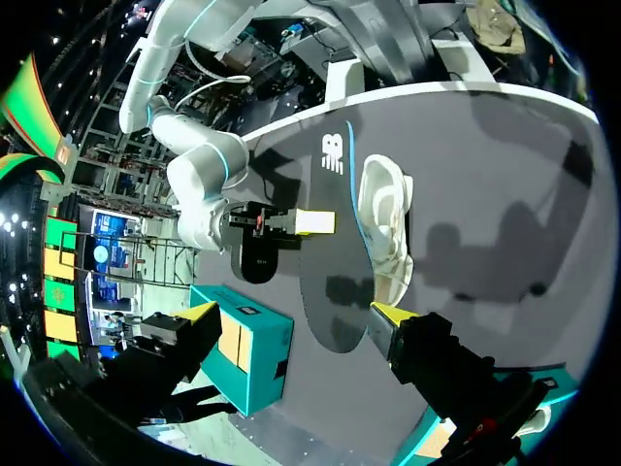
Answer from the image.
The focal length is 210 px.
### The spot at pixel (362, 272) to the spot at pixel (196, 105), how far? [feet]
Approximately 10.4 feet.

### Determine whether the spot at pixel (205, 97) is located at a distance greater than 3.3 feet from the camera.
Yes.

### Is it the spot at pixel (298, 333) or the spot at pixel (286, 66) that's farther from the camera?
The spot at pixel (286, 66).

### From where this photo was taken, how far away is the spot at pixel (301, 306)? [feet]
Approximately 1.6 feet.

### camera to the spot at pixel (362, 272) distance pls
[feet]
Approximately 0.6 feet.

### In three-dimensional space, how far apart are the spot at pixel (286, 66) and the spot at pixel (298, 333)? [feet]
Approximately 8.0 feet.

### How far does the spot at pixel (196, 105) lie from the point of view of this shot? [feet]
Approximately 7.3 feet.

